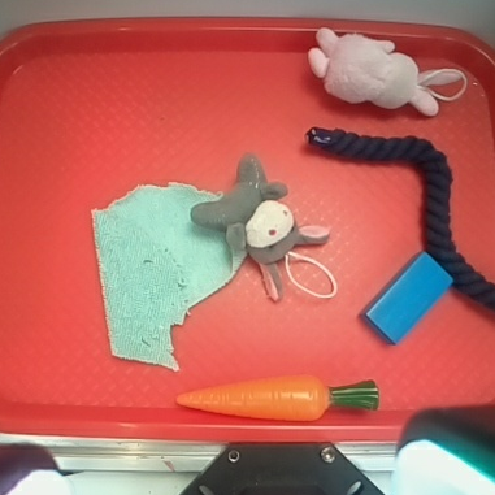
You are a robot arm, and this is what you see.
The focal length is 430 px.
Locate a carrot and estimate the distance from the camera (centimetres). Answer: [274, 398], 26.8 centimeters
Give the pixel coordinates of the tray. Answer: [42, 113]
Please work out how wide the block is. Give it in centimetres. Answer: I'd put it at 3.1 centimeters.
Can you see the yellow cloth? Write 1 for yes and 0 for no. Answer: 0
Point to a grey plush. Answer: [257, 218]
